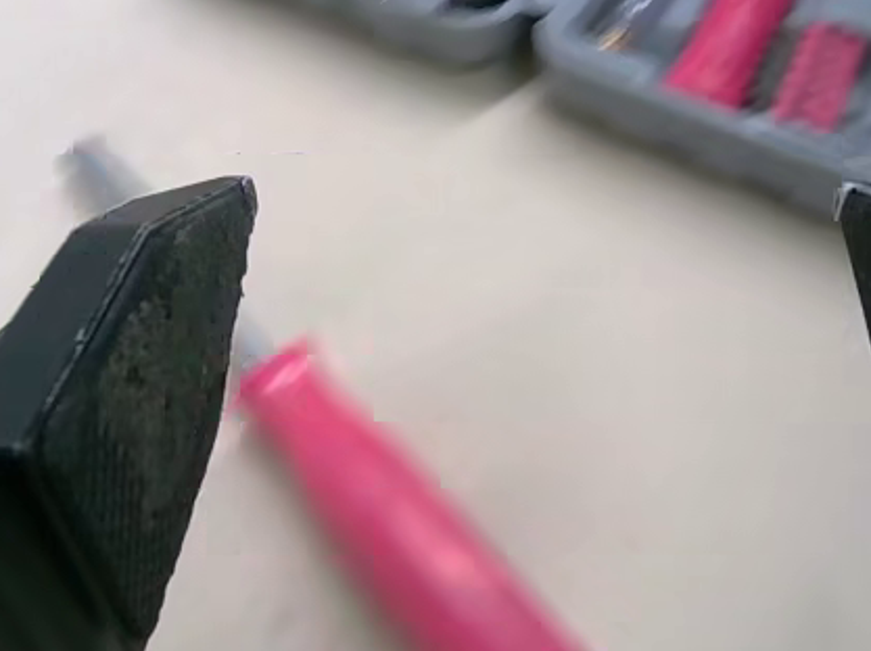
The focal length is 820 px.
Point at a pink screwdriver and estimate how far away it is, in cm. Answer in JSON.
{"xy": [473, 620], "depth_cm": 13.8}
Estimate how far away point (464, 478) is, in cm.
16.9
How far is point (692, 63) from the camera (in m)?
0.23
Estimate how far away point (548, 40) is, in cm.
22.5
